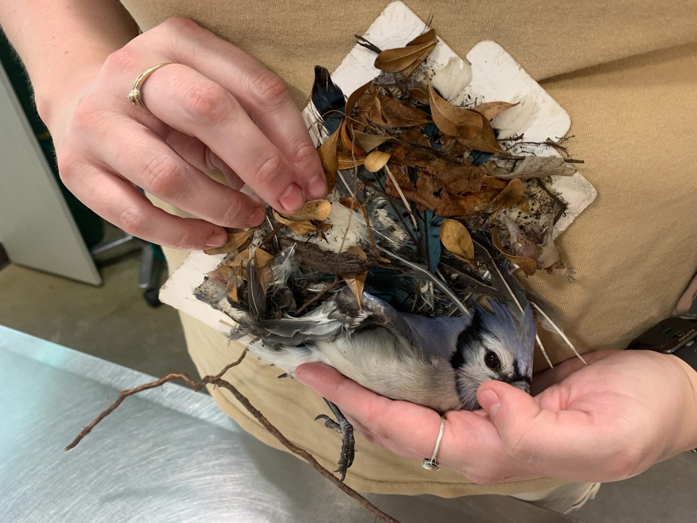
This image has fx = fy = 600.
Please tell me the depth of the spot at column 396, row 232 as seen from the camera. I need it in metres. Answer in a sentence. The camera is 0.215 m from the spot at column 396, row 232.
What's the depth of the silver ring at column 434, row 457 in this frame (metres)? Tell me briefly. Maybe 0.220 m.
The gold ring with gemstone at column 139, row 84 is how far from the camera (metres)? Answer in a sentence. That's 0.192 m.
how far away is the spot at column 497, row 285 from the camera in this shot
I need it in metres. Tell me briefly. About 0.214 m.
